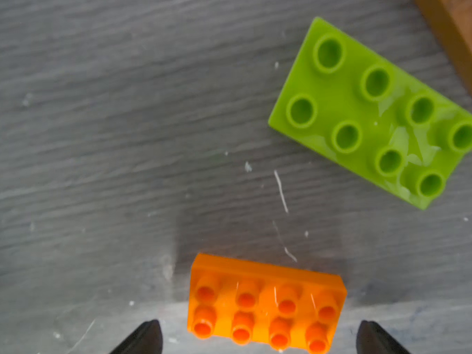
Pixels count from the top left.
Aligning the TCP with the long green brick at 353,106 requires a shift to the right.
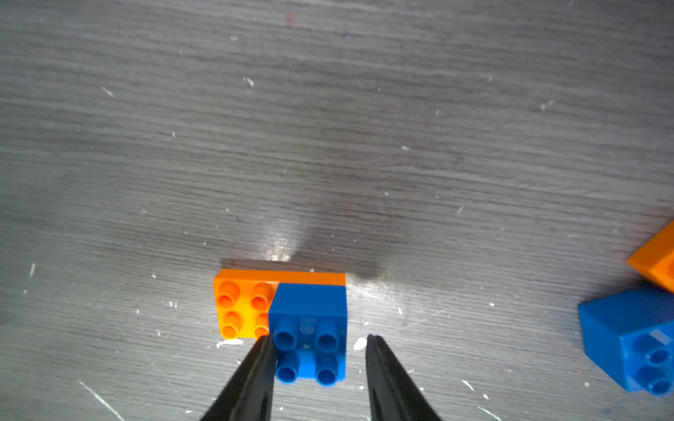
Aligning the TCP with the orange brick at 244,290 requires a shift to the left.
